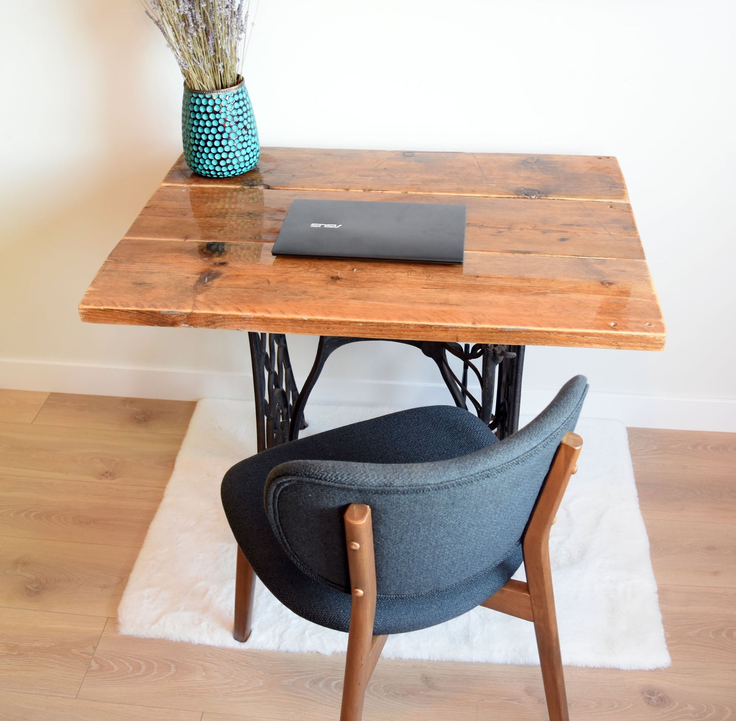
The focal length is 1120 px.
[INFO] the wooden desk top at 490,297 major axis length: 0.99 meters.
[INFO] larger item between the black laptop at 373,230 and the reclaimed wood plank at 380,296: The reclaimed wood plank.
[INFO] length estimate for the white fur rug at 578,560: 1.16 meters.
